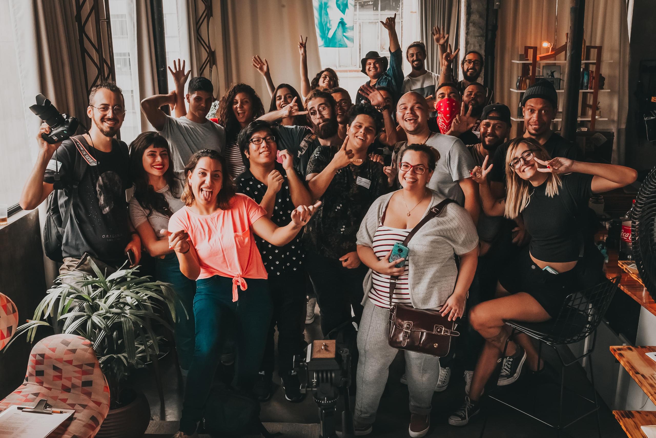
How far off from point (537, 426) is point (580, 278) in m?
0.82

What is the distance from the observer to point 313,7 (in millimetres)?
8336

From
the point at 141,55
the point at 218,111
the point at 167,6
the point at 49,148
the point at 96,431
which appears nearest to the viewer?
the point at 96,431

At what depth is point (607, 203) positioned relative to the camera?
4184 millimetres

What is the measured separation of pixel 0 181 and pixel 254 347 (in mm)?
1765

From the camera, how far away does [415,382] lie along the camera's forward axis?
105 inches

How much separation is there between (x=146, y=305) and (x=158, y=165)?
0.85 metres

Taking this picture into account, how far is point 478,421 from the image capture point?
9.30 feet

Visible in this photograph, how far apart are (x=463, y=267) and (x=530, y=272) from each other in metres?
0.42

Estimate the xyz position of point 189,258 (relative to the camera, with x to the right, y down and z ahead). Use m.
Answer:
(-0.65, 0.18, 2.46)

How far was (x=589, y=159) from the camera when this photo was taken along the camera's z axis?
564 centimetres

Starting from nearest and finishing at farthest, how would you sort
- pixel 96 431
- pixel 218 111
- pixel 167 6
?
pixel 96 431 < pixel 218 111 < pixel 167 6

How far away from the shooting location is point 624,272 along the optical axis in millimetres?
2834

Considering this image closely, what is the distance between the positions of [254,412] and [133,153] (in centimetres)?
150

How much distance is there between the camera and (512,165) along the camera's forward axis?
270 centimetres

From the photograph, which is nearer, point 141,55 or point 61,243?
point 61,243

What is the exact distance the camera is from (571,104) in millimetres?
3863

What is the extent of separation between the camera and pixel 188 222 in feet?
8.34

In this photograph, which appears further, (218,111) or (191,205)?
(218,111)

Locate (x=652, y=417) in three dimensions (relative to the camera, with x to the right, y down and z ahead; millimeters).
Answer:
(1211, 739, 1966)

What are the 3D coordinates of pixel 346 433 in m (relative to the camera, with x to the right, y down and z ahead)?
(0.09, 1.06, 2.60)

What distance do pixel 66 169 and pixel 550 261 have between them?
244 cm

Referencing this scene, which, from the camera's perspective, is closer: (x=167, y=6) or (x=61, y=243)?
(x=61, y=243)
